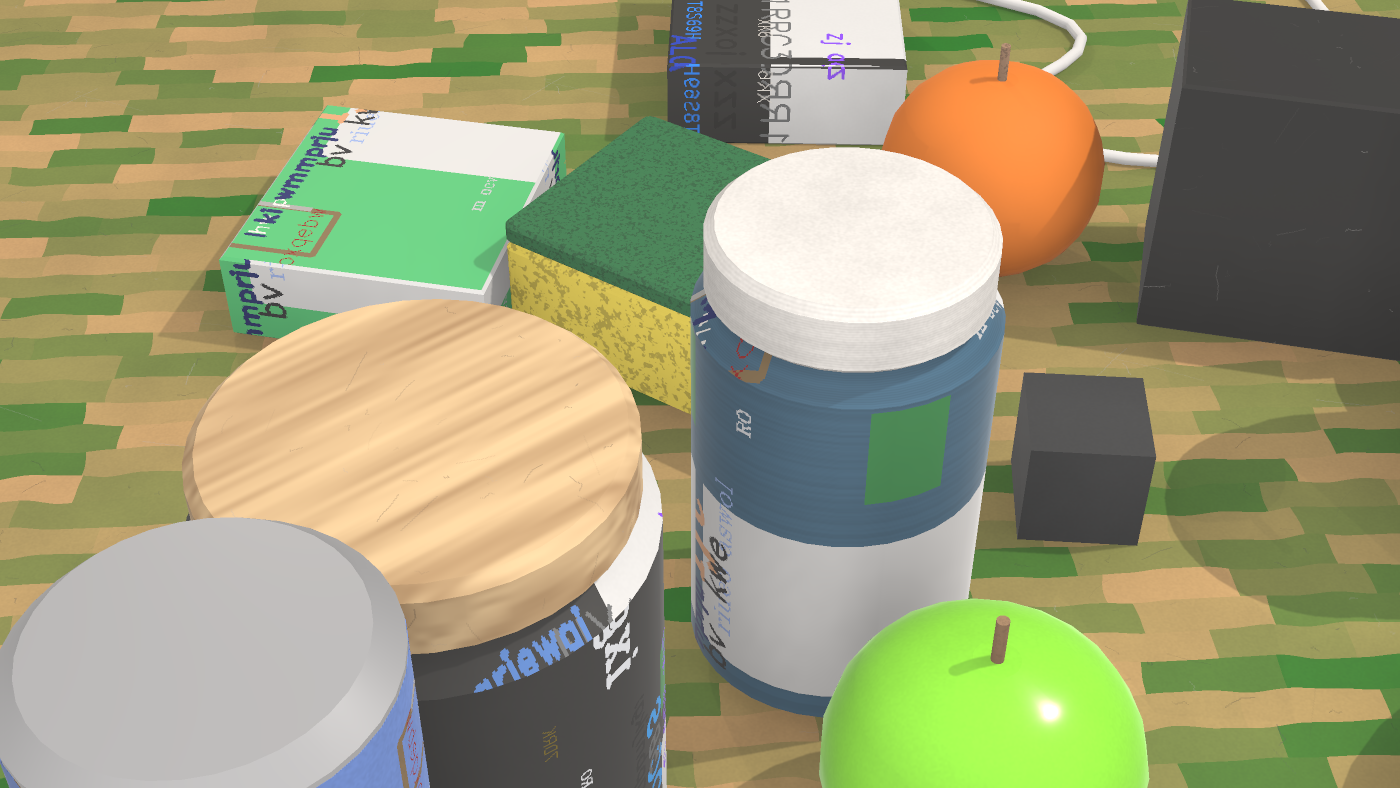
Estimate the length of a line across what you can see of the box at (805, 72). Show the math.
Physical size: about 7.2 cm
Endpoints: (667, 72), (906, 72)
Apparent size = 906 - 667 = 239 px
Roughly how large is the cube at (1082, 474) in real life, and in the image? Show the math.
Physical size: about 4.0 cm
Endpoints: (1079, 542), (1087, 375)
Apparent size = sqrt((1087 - 1079)^2 + (542 - 375)^2) = 167 px
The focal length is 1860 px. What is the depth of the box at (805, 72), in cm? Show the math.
Distance = focal length * physical size / apparent size = 1860 * 7.2 / 239 = 56.0 cm
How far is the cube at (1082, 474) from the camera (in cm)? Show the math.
Distance = focal length * physical size / apparent size = 1860 * 4.0 / 167 = 44.6 cm
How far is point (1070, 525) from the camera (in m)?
0.44
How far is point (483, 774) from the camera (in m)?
0.30
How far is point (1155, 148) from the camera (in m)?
0.57
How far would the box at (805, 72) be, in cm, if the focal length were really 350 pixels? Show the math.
Distance = focal length * physical size / apparent size = 350 * 7.2 / 239 = 10.5 cm
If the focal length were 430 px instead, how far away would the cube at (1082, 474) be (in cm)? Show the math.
Distance = focal length * physical size / apparent size = 430 * 4.0 / 167 = 10.3 cm
